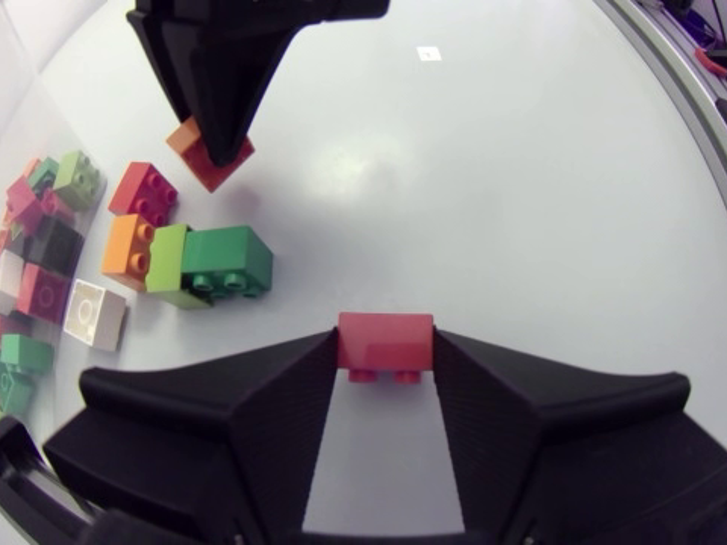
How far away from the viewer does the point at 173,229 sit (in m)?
0.138

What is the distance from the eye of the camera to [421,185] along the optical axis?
0.169 meters

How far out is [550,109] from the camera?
0.180m

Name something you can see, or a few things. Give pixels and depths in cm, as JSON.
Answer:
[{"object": "red studded plastic brick", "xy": [385, 347], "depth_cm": 10.5}, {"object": "dark green brick", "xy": [229, 261], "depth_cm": 13.0}, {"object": "lime brick", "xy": [168, 261], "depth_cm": 13.3}, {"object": "orange block", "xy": [129, 247], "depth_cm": 13.9}, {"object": "red block", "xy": [143, 191], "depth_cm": 15.5}, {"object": "flat white square brick", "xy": [100, 309], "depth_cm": 13.9}]

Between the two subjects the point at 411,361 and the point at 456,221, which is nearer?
the point at 411,361

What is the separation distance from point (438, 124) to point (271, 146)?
0.098 meters

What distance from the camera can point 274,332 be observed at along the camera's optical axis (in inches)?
5.98

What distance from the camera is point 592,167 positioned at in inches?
6.46

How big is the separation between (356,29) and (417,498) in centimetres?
30.5

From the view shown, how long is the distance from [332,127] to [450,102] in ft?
0.243

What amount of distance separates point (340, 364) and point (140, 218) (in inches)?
4.95

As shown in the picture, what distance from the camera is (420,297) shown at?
151mm

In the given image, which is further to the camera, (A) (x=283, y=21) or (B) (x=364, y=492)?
(B) (x=364, y=492)

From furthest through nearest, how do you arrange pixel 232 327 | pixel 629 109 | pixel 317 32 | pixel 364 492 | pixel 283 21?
pixel 317 32, pixel 629 109, pixel 232 327, pixel 364 492, pixel 283 21

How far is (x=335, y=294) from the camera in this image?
6.10 inches

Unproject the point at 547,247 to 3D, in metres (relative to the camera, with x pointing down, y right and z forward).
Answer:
(-0.011, 0.091, 0.152)

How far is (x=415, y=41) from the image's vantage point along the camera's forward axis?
210mm

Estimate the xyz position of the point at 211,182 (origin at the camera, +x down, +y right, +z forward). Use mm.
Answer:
(-42, -74, 150)
